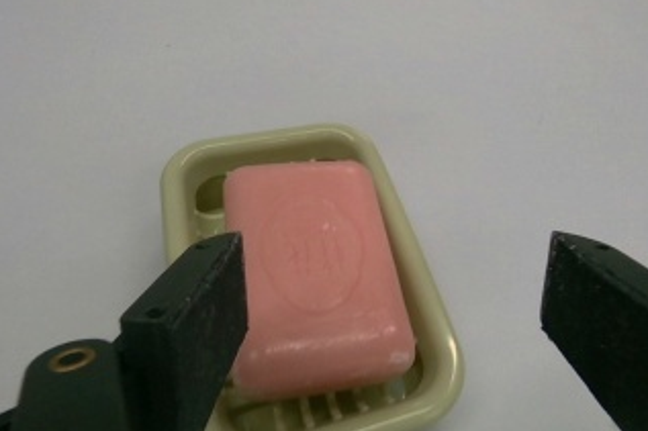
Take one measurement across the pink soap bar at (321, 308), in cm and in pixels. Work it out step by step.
Real size ≈ 7.5 cm
Opposite edges: (314, 162), (325, 390)
Size in pixels = √((325 − 314)² + (390 − 162)²) = 228 px
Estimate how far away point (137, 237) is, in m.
0.18
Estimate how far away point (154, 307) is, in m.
0.07
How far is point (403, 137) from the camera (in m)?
0.23
